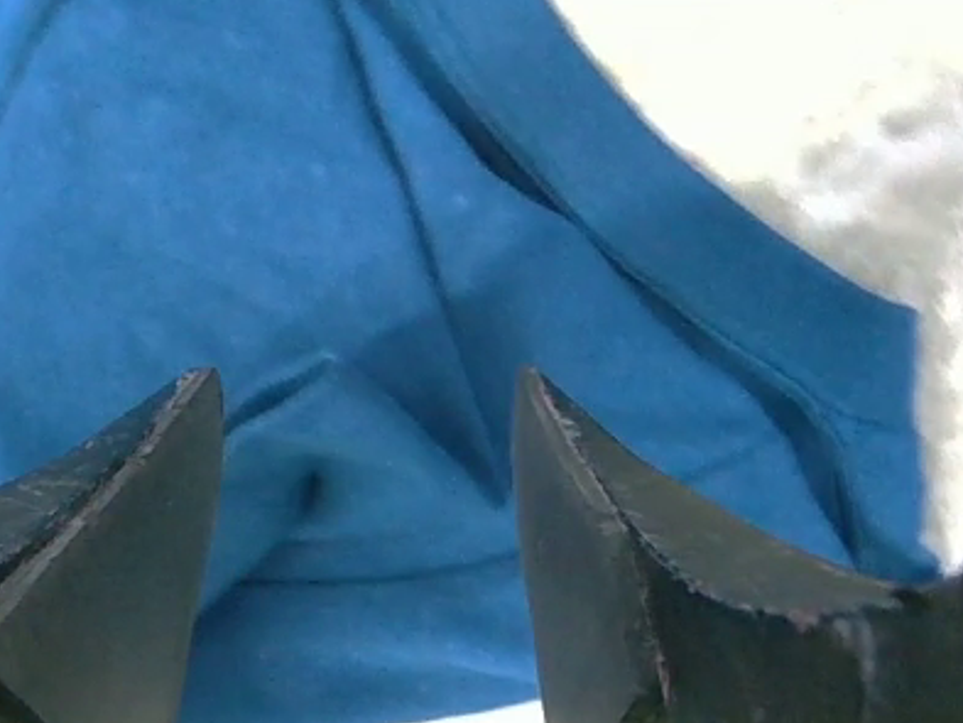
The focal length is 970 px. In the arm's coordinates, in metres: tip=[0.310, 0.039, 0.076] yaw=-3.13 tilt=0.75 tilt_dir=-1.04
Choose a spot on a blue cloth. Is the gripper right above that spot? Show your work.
Blue cloth: pixel (199, 77)
Going straight down, the gripper lands at: (492, 301)
Error right in the picture ≈ -0.067 m
Error up in the picture ≈ 0.045 m
Picture right, in the arm's axes = (cos(yaw), sin(yaw)) = (cos(-3.13), sin(-3.13)) = (-1.000, -0.012)
Picture up, in the arm's axes = (-sin(yaw), cos(yaw)) = (0.012, -1.000)
Move = error right × picture right + error up × picture up = -0.067 × (-1.000, -0.012) + 0.045 × (0.012, -1.000) = (0.068, -0.044) m
Target = tip + move = (0.310, 0.039) + (0.068, -0.044) = (0.378, -0.005) m
Distance to move = √(0.068² + (-0.044)²) = 0.081 m
Lined up (within 0.02 m)? 0.081 ≥ 0.02, so no
